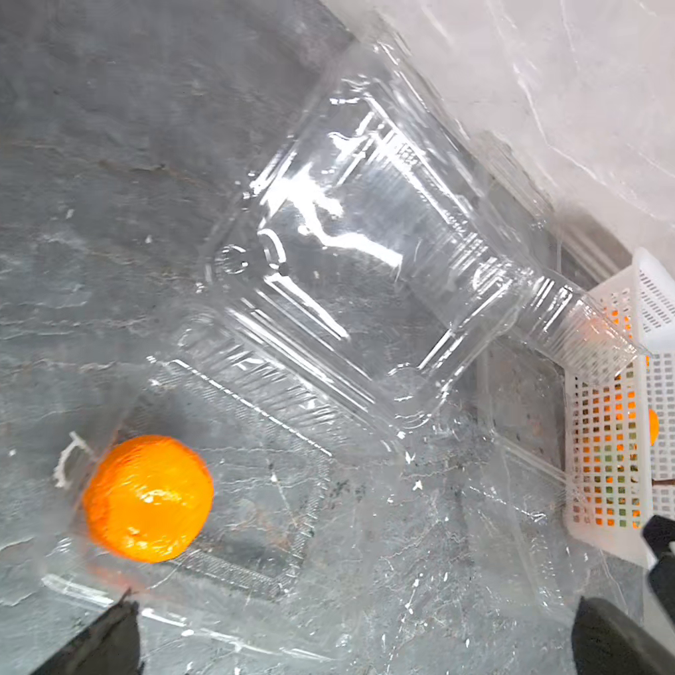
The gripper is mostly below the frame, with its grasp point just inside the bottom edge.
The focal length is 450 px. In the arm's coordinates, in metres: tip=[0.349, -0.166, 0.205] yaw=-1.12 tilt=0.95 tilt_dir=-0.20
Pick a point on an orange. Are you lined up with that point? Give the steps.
Orange: at (147, 496)
Spot straight below the gripper: (151, 561)
Gap right in the image: about -0.005 m
Gap up in the image: about 0.028 m
Image right, in the arm's axes = (cos(yaw), sin(yaw)) = (cos(-1.12), sin(-1.12)) = (0.436, -0.900)
Image up, in the arm's axes = (-sin(yaw), cos(yaw)) = (0.900, 0.436)
Move = gap right * image right + gap up * image up = -0.005 * (0.436, -0.900) + 0.028 * (0.900, 0.436) = (0.023, 0.017) m
New position = tip + move = (0.349, -0.166) + (0.023, 0.017) = (0.372, -0.149) m
Distance to move = sqrt(0.023^2 + 0.017^2) = 0.029 m
Lined up (within 0.02 m)? 0.029 >= 0.02, so no
